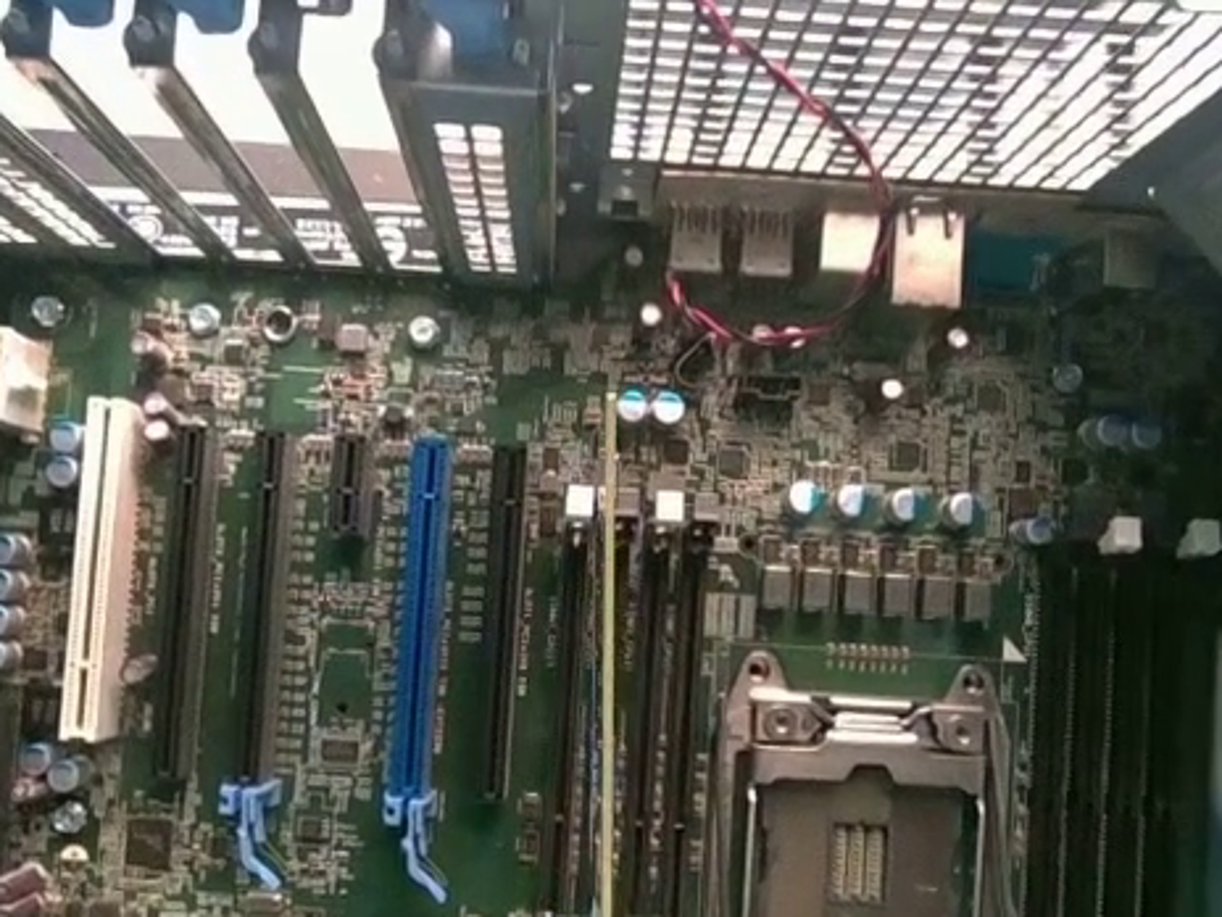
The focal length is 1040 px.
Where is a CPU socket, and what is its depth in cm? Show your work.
Position in the image: (859, 913)
Edges: (709, 843), (995, 865)
Apparent span = sqrt((995 - 709)**2 + (865 - 843)**2) = 287 px
Actual span ~ 7.4 cm
Depth = focal length * actual span / apparent span = 1040 * 7.4 / 287 = 26.8 cm
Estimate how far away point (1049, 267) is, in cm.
27.4
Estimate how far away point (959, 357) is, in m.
0.276
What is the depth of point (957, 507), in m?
0.265
